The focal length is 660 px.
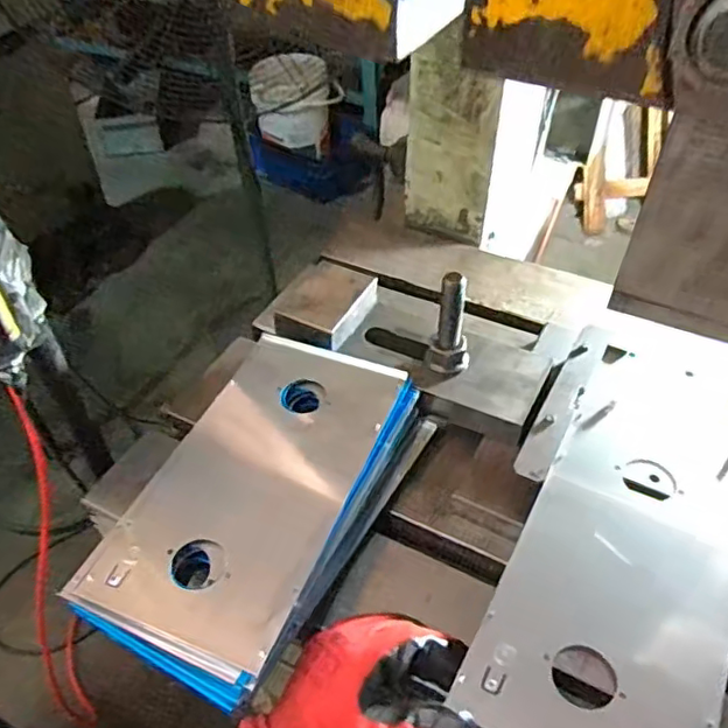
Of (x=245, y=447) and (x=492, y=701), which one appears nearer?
(x=492, y=701)

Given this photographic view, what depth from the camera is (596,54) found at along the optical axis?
0.696ft

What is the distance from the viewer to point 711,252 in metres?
0.426

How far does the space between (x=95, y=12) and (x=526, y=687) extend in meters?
2.769

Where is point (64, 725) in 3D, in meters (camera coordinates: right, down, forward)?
(-0.573, 0.692, 1.193)

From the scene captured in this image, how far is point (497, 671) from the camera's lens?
0.407 m

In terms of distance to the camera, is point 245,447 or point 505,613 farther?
point 245,447

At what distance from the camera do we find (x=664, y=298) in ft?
1.501

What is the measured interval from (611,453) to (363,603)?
9.12 inches

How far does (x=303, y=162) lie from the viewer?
2646mm

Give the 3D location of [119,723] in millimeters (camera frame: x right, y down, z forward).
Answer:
(-473, 698, 1211)

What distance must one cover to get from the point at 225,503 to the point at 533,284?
463mm

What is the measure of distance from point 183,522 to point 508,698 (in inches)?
9.97

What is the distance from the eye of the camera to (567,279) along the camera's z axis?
779 millimetres

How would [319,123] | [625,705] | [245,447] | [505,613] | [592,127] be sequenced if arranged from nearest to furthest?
[625,705]
[505,613]
[245,447]
[592,127]
[319,123]

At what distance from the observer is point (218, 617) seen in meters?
0.429

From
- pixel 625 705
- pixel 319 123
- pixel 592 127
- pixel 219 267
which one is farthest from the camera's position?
pixel 319 123

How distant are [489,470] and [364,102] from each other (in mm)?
2333

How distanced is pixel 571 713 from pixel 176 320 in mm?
1903

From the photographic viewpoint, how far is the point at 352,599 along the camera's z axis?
503 mm

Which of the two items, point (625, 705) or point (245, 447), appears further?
point (245, 447)

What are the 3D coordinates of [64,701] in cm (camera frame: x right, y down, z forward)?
(-58.2, 65.9, 121.6)

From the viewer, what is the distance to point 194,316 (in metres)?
2.098
